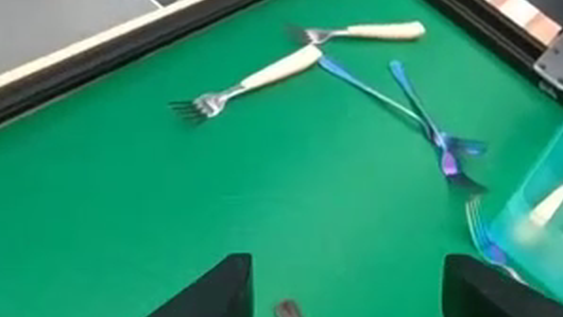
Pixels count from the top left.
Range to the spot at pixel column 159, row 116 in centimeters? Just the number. 55.3
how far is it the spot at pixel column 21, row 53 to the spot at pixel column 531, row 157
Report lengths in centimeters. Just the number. 139.1
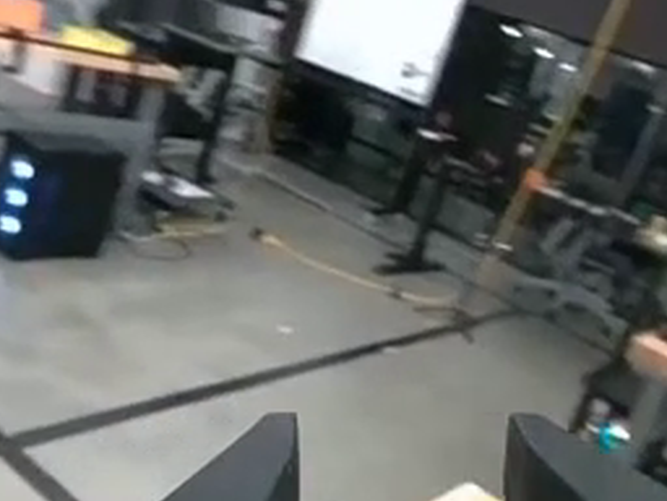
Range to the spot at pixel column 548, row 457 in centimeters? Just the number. 8.9
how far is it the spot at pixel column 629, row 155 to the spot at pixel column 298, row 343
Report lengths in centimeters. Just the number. 224.8
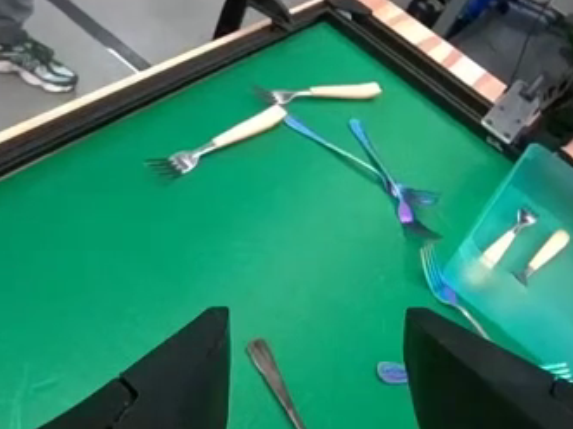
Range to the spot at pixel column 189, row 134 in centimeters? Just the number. 60.1
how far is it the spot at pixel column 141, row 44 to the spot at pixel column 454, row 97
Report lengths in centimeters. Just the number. 148.3
